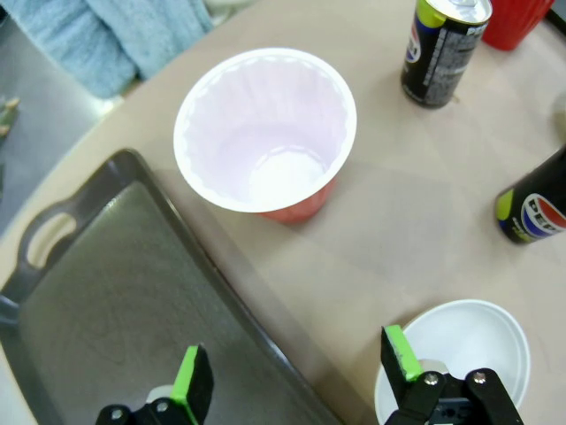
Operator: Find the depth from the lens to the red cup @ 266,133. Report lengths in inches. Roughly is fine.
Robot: Around 9 in.
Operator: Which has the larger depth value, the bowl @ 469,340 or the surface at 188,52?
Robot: The surface at 188,52 lies farther out.
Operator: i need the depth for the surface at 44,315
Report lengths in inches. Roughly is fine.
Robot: That's 10 in.
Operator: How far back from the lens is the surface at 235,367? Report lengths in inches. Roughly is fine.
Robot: Somewhere near 9 in.
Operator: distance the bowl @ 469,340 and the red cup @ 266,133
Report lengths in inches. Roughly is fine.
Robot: Just about 9 in.
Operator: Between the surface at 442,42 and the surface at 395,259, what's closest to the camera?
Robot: Closer: the surface at 442,42
